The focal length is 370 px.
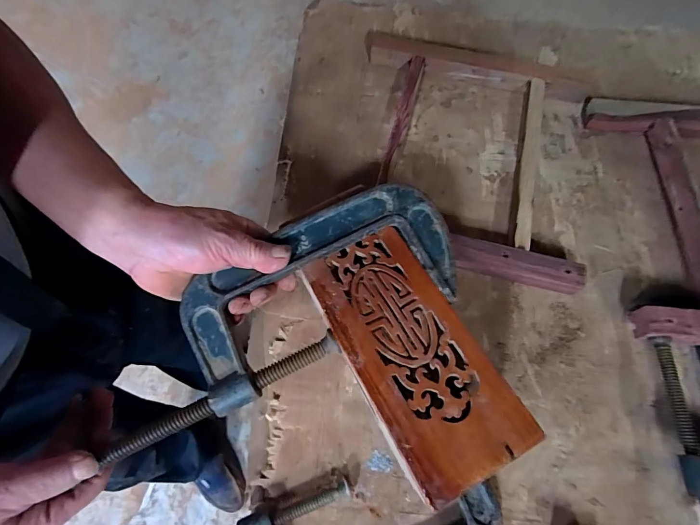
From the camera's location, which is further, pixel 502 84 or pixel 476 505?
pixel 502 84

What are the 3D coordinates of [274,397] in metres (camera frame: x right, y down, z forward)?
(-0.085, 0.151, 0.411)

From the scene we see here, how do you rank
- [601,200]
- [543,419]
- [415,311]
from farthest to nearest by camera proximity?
[601,200], [543,419], [415,311]

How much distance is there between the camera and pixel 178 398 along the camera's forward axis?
108.4 centimetres

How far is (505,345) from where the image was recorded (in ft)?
1.407

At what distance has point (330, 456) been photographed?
0.387m

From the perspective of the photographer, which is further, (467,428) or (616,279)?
(616,279)

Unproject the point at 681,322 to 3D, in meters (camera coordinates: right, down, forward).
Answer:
(0.348, 0.062, 0.386)

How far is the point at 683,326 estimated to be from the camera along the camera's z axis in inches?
15.11

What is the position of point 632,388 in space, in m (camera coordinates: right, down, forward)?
(0.316, 0.141, 0.412)

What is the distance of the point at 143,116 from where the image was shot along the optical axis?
152.8 centimetres

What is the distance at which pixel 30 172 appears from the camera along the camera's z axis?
0.860 ft

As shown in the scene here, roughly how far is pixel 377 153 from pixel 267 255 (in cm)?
29.3

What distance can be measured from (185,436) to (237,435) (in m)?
0.198

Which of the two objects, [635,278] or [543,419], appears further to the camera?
[635,278]

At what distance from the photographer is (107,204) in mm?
267

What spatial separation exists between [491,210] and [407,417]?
328 millimetres

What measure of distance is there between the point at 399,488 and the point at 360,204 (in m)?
0.287

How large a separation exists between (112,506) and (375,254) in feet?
3.807

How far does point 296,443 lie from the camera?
15.39 inches

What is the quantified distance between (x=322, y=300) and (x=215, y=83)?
155.2cm

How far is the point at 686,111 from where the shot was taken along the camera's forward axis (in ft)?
1.741

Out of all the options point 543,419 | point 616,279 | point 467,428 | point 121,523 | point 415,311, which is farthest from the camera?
point 121,523
